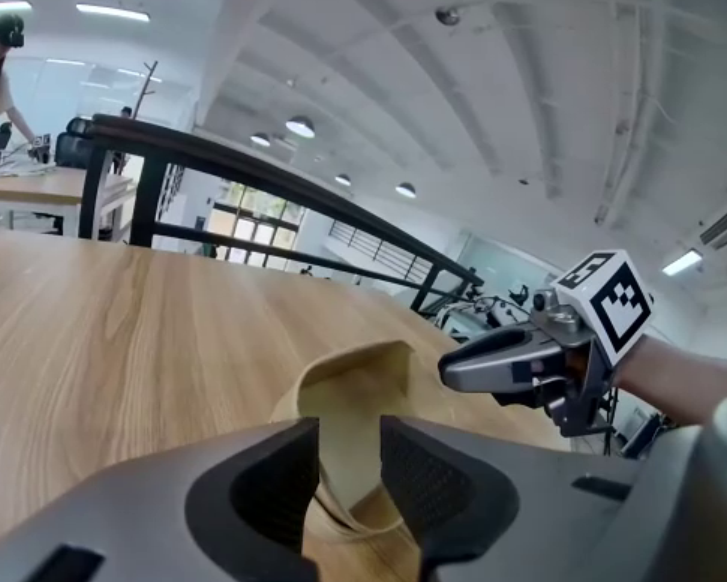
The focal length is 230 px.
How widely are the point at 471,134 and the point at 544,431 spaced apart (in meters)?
5.236

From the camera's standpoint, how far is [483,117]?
3.315m

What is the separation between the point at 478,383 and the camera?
18.1 cm

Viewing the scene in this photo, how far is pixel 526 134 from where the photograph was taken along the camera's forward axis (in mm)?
3124

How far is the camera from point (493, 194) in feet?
16.290

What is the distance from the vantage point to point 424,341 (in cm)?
60.4

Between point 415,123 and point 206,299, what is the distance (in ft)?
17.773

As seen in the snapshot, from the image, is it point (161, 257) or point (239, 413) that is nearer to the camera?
point (239, 413)

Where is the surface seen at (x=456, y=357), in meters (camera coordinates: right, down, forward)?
(0.090, 0.064, 0.207)

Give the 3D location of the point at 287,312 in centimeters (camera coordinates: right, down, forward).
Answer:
(-14.4, 4.0, 41.1)

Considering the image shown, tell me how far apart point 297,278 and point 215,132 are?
6.641 metres

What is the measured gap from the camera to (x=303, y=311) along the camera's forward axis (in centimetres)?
44.7

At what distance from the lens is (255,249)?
0.656 meters

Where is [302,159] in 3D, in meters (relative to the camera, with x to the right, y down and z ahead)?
(-1.781, -3.939, 6.169)

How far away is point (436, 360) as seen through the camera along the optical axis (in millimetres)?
512

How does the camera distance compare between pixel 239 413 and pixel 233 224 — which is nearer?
pixel 239 413

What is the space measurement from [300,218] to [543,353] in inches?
280.37

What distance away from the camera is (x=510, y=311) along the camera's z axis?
1.133m

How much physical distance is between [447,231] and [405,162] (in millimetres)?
2196

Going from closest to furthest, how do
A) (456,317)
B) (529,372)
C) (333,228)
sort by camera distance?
(529,372), (456,317), (333,228)

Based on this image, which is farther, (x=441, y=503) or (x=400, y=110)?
(x=400, y=110)

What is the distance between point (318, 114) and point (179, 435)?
6.039 meters

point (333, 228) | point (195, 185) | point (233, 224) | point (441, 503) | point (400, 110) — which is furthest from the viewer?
point (333, 228)
